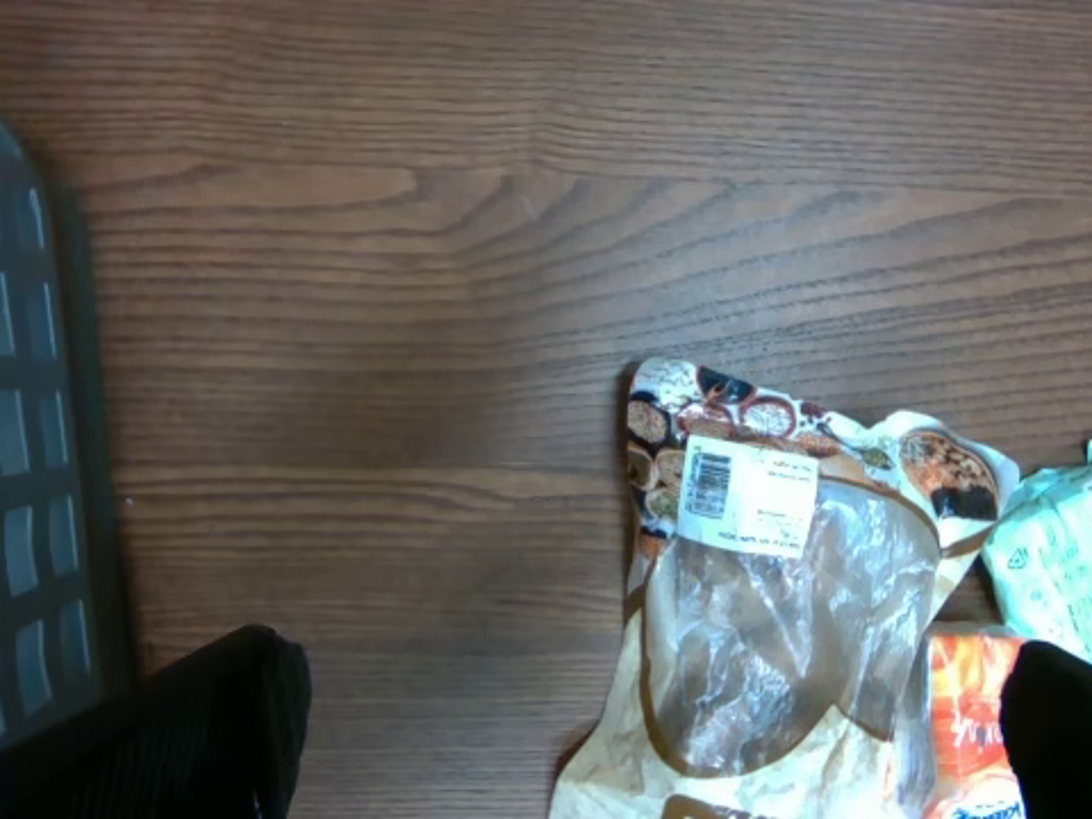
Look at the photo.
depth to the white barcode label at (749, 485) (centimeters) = 27.0
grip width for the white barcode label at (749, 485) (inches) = 1.9
